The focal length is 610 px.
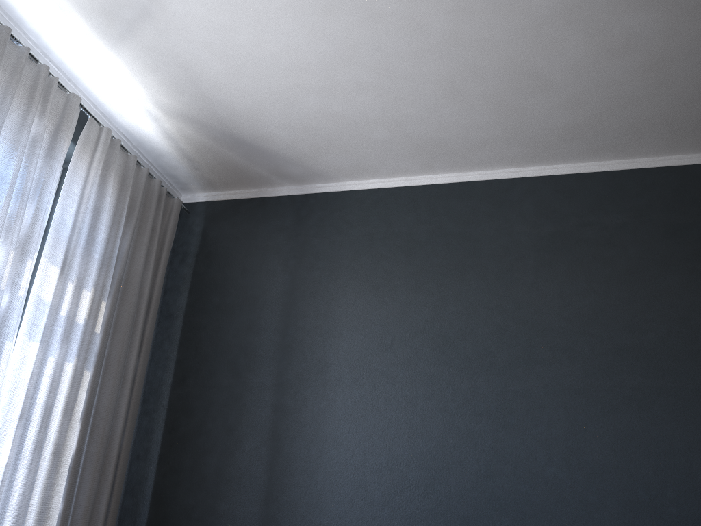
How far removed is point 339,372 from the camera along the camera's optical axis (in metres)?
3.38

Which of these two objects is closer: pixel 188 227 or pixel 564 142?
pixel 564 142

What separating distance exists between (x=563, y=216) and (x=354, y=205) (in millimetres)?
1231

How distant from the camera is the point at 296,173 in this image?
3.80 m

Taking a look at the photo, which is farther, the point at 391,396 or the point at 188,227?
the point at 188,227

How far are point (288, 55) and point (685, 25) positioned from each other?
1725mm

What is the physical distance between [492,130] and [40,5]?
2254mm

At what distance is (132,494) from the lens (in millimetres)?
3392

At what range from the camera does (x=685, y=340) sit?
300cm

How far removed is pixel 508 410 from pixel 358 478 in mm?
845

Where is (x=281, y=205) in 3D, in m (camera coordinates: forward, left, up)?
(3.93, 0.45, 0.44)

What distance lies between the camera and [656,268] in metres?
3.18

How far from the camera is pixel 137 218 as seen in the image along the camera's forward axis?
330cm

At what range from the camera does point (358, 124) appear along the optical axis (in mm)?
3307

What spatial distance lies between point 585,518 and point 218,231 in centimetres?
267

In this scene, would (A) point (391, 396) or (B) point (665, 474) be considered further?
(A) point (391, 396)

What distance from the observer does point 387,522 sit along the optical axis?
3.01 meters

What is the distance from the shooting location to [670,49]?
8.77 feet

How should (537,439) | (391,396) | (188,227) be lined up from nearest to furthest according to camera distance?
(537,439) → (391,396) → (188,227)

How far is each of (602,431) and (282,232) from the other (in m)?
2.14

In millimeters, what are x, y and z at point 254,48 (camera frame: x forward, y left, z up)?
(2827, 448, 1045)

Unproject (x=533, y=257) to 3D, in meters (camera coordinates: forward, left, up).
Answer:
(3.37, -1.02, 0.09)

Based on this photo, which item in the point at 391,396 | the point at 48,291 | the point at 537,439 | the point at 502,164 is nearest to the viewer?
the point at 48,291
